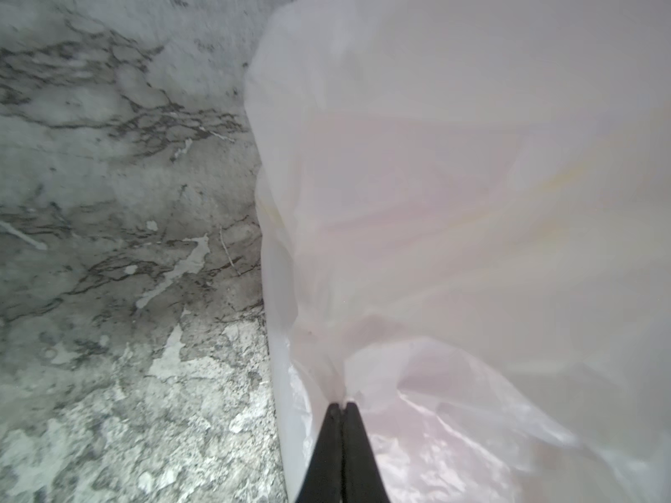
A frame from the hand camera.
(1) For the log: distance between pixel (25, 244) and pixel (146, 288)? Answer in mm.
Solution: Somewhere around 51 mm.
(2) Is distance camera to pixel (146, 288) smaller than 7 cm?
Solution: No
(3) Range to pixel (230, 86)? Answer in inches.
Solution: Close to 6.6 in.
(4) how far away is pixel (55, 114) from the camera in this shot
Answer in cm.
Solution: I'd say 13.5 cm.
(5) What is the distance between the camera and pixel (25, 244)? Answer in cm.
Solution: It's about 12.8 cm away.
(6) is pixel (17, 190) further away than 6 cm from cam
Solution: Yes
